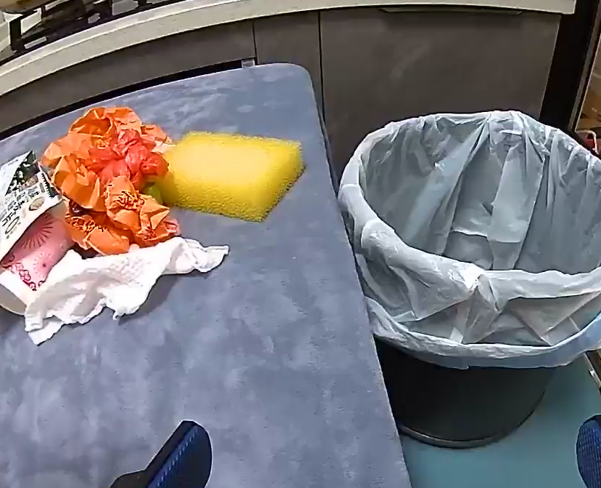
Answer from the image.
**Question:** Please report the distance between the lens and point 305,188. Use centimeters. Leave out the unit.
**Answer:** 37

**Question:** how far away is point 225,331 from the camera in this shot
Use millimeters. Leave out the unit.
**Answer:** 272

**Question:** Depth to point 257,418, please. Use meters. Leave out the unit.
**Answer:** 0.23

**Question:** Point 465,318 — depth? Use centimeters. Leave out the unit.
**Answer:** 28

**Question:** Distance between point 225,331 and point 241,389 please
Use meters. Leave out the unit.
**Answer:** 0.04

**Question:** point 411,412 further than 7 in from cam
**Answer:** yes

